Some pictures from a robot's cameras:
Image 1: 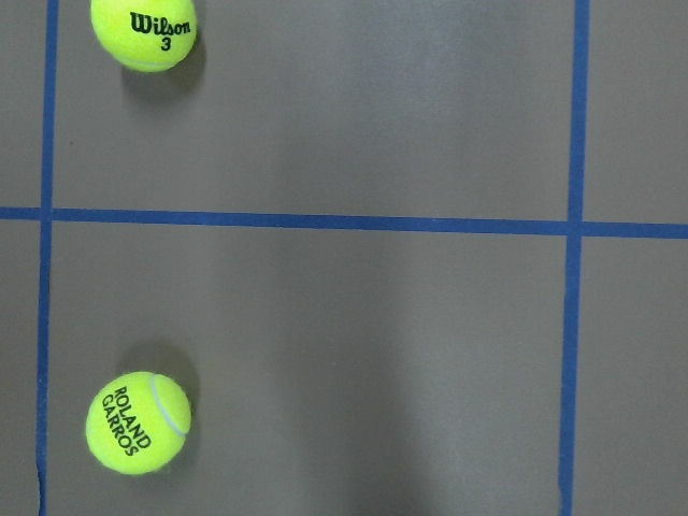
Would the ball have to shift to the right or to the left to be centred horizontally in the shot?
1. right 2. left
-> 1. right
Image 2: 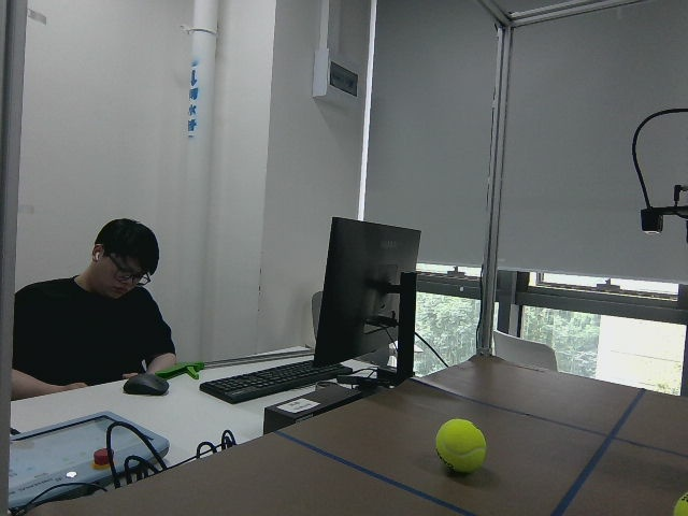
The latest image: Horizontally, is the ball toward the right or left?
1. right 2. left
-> 1. right
